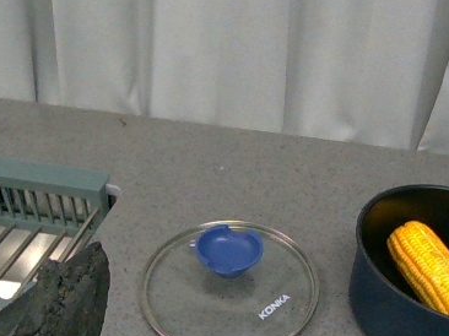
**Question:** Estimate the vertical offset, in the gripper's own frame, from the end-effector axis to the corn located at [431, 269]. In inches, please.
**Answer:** down by 8.5

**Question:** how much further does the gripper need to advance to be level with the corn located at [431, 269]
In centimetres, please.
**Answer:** 24.4

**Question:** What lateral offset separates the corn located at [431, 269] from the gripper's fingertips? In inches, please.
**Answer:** right by 5.3

